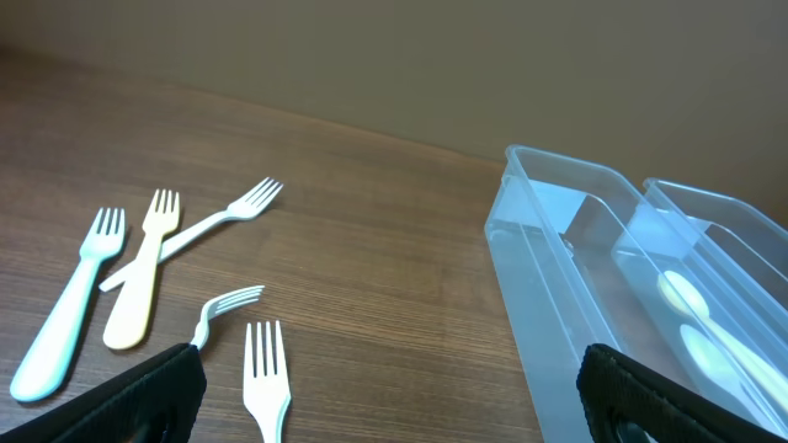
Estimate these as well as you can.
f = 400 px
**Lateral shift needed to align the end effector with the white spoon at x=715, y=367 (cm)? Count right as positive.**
27.0

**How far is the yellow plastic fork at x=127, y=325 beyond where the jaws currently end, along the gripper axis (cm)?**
12.4

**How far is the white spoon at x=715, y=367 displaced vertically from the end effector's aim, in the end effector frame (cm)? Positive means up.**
-18.3

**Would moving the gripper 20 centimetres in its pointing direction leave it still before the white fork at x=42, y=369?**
No.

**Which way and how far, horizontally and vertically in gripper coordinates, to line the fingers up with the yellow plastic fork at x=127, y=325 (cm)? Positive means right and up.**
[-16.8, -9.5]

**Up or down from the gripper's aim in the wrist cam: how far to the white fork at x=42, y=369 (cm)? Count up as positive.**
-9.4

